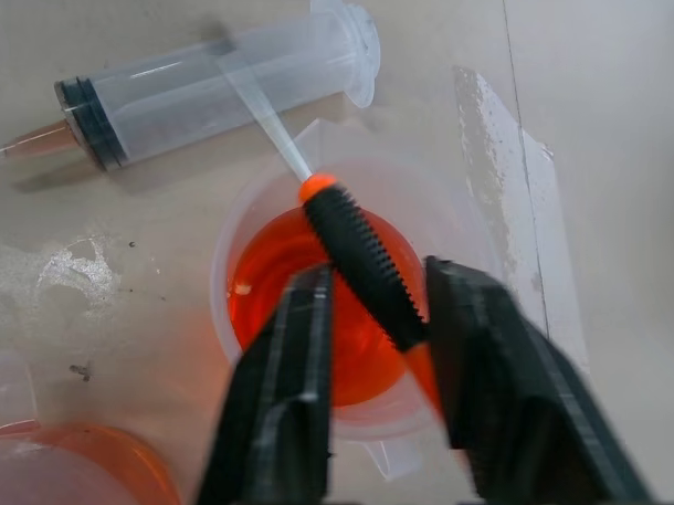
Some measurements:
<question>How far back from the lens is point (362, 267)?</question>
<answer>Point (362, 267) has a depth from the camera of 10.5 cm.</answer>
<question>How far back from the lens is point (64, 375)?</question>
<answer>Point (64, 375) has a depth from the camera of 15.6 cm.</answer>
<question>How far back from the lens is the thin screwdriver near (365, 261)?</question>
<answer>The thin screwdriver near (365, 261) has a depth from the camera of 10.5 cm.</answer>
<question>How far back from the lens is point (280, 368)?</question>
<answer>Point (280, 368) has a depth from the camera of 6.6 cm.</answer>
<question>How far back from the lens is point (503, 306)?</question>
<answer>Point (503, 306) has a depth from the camera of 7.4 cm.</answer>
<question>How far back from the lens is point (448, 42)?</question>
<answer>Point (448, 42) has a depth from the camera of 23.5 cm.</answer>
